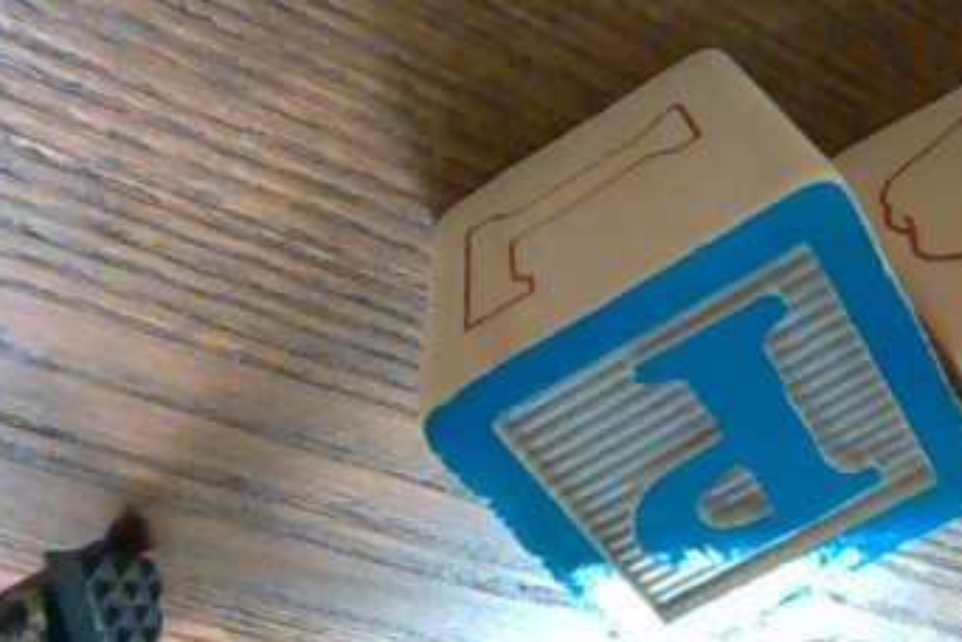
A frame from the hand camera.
**Find the depth of the blue-faced cube at (696, 418).**
about 5.9 cm

**Can you estimate how wide the blue-faced cube at (696, 418) actually is?**
about 2.9 cm

